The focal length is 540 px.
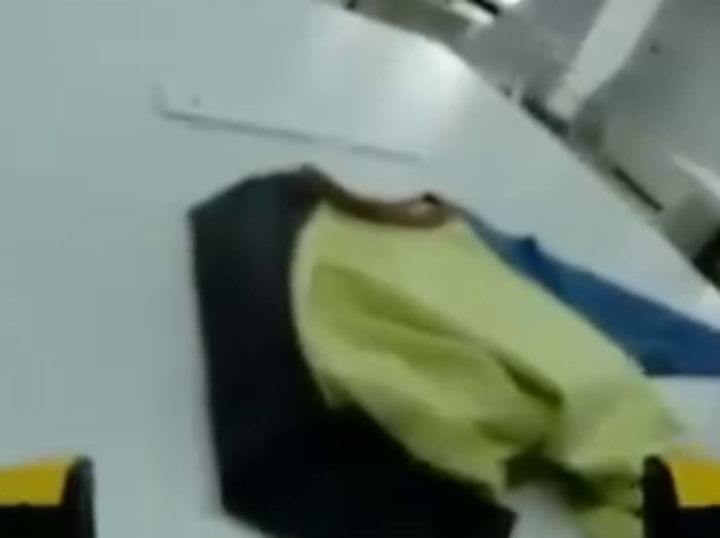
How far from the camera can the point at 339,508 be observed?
19.1 cm

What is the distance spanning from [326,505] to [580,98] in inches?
161.57

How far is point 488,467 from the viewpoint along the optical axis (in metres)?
0.204

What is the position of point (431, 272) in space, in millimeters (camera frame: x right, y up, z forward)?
(47, -3, 355)

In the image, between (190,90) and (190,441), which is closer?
(190,441)

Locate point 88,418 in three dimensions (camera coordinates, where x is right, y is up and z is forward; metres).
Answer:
(-0.102, -0.058, 0.182)

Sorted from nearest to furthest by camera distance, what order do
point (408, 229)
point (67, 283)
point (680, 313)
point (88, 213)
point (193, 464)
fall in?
point (193, 464), point (67, 283), point (88, 213), point (408, 229), point (680, 313)

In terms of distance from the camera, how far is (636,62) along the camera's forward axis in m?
4.028

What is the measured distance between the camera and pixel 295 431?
0.663 ft

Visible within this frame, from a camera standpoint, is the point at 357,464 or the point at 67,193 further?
the point at 67,193

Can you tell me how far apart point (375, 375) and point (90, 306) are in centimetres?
13.0

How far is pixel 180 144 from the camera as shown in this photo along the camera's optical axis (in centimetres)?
36.8

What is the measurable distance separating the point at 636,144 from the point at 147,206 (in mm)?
4601

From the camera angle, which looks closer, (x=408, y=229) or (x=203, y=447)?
(x=203, y=447)

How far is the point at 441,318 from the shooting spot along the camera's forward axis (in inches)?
10.42

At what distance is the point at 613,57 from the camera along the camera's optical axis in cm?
376.0

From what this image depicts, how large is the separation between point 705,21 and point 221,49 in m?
4.628

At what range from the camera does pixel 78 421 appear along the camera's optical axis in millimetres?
178

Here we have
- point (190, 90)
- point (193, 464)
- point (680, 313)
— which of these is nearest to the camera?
point (193, 464)

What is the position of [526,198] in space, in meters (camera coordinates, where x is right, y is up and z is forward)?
(0.188, 0.078, 0.592)

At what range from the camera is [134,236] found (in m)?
0.272

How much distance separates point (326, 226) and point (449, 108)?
0.468 meters

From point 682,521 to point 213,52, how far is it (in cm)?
58.7
